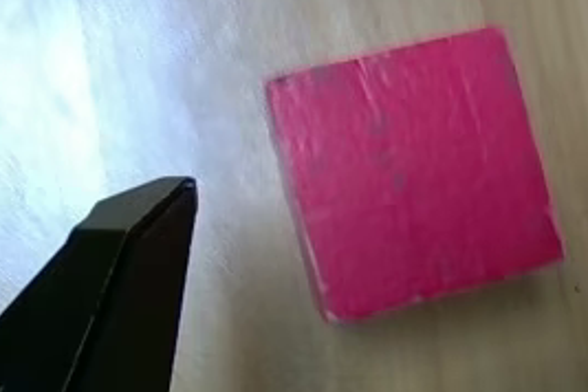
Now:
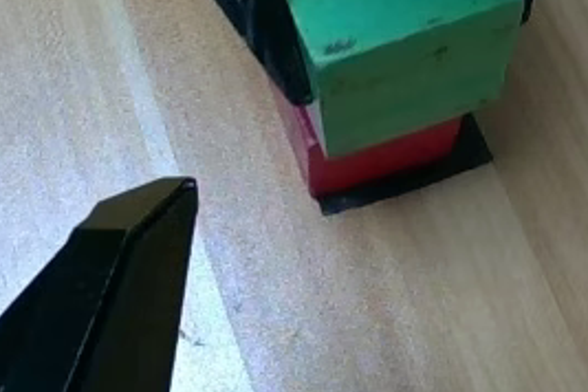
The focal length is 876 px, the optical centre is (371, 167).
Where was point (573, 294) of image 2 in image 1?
out of view
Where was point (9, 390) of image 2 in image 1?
on the gripper
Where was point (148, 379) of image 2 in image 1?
on the gripper
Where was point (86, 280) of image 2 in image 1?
on the gripper
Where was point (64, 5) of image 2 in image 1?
out of view
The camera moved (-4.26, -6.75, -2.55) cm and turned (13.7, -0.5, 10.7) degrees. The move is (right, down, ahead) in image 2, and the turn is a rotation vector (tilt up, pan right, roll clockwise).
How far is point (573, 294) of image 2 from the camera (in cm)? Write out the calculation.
Same point in image 1: out of view, so can't triangulate
Depth by eye ≈ 22.5 cm
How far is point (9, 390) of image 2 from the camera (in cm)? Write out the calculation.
Same point in image 1: it moves with the camera, so can't triangulate
Depth by eye ≈ 8.0 cm
